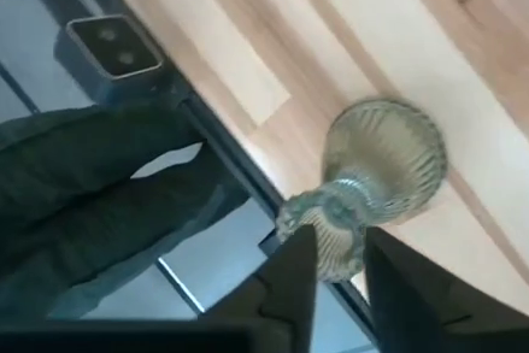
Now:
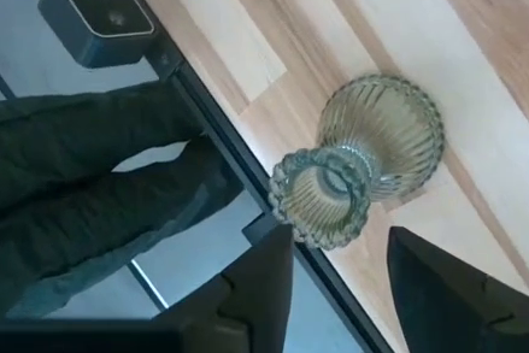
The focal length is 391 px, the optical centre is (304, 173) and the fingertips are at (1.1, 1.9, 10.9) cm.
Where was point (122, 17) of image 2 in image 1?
[131, 55]
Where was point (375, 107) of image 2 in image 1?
[377, 132]
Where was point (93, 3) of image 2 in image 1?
[104, 45]
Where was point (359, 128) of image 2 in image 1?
[363, 153]
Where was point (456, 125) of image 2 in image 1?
[456, 145]
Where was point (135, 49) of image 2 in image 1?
[146, 85]
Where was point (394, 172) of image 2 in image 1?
[399, 196]
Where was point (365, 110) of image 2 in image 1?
[368, 135]
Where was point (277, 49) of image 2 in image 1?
[280, 77]
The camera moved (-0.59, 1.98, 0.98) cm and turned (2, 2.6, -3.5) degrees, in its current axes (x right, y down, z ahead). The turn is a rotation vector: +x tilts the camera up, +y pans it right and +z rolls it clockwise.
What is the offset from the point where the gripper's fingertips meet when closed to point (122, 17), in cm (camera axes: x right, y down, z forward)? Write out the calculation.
Same point in image 1: (131, 55)
Lens distortion: small
Corrected for the turn = (131, 55) rotated by (-2, -2.6, 3.5) degrees = (119, 56)
Shift in y = 56 - 17 = 39 px
Pixels from centre = 56 - 173 = -117 px
Depth = (focal length · move down - pixels from centre · move ahead) / shift = (391 · 1.98 - (-117) · 0.98) / 39 = (774.18 - (-114.66)) / 39 = 888.84 / 39 = 22.8 cm
Right of the camera ≈ -10.8 cm
Down from the camera ≈ -9.2 cm
Offset = (right, down, depth) - fingertips = (-10.8, -9.2, 22.8) - (1.1, 1.9, 10.9) = (-11.9, -11.1, 11.9) cm
Would the fingertips close on that exact spot? no
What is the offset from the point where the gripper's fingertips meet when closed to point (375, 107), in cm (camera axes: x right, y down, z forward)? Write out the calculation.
Same point in image 1: (377, 132)
Lens distortion: small
Corrected for the turn = (377, 132) rotated by (-2, -2.6, 3.5) degrees = (361, 150)
Shift in y = 150 - 107 = 43 px
Pixels from centre = 150 - 173 = -23 px
Depth = (focal length · move down - pixels from centre · move ahead) / shift = (391 · 1.98 - (-23) · 0.98) / 43 = (774.18 - (-22.54)) / 43 = 796.72 / 43 = 18.5 cm
Right of the camera = (x - centre x) · depth / focal length = (375 - 304) · 18.5 / 391 = 3.4 cm
Down from the camera = (y - centre y) · depth / focal length = (107 - 173) · 18.5 / 391 = -3.1 cm
Offset = (right, down, depth) - fingertips = (3.4, -3.1, 18.5) - (1.1, 1.9, 10.9) = (2.3, -5.0, 7.6) cm
Would the fingertips close on that exact spot? no
